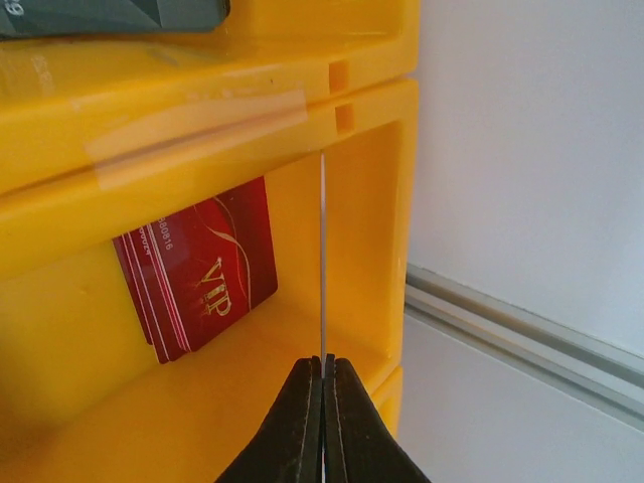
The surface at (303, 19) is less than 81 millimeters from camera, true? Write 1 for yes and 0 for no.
0
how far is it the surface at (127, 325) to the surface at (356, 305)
90 millimeters
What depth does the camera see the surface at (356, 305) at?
162 millimeters
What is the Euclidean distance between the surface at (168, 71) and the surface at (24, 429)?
139 millimeters
